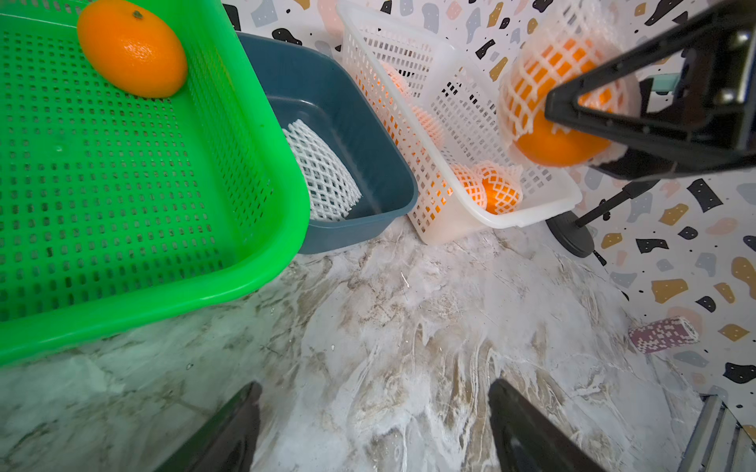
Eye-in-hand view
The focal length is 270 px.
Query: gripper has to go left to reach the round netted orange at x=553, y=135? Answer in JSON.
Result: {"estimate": false}
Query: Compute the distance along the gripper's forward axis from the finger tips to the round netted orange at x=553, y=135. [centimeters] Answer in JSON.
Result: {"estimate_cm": 11.8}
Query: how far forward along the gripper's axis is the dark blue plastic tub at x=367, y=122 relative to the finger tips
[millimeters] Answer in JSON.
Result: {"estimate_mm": 279}
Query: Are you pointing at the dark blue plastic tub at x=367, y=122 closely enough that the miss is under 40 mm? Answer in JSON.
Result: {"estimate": false}
